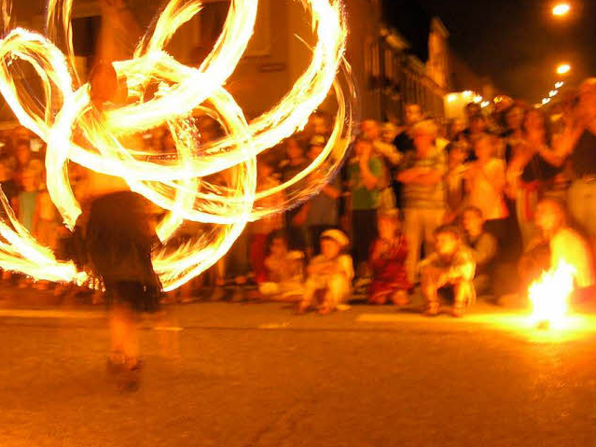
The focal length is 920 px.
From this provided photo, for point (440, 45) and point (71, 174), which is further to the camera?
point (440, 45)

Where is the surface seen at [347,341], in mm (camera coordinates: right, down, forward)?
(410, 980, 7733)

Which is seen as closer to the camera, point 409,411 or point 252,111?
point 409,411

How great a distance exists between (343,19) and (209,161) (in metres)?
2.68

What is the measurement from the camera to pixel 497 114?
1138cm

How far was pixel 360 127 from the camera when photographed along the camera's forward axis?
11079mm

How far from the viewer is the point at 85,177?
249 inches

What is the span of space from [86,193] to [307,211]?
5.12m

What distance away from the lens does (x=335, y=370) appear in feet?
21.4

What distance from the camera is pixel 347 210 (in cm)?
1120

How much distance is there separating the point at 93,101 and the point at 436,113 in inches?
1680

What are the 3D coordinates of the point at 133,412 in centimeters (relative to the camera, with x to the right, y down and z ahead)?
(-98, 113, 545)

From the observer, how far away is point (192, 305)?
34.3 ft

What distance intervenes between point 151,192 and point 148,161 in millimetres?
605

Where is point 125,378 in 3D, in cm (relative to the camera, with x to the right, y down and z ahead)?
(-114, 102, 601)

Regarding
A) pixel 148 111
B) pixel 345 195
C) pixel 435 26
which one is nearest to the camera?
pixel 148 111

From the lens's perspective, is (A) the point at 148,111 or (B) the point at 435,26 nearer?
(A) the point at 148,111

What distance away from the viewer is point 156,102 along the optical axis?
7.62 m

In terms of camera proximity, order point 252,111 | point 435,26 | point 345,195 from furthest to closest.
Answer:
point 435,26, point 252,111, point 345,195

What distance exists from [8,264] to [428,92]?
1440 inches

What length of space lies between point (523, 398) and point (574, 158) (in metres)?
5.20

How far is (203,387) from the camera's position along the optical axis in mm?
6066

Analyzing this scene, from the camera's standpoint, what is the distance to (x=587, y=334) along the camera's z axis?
7.68 metres
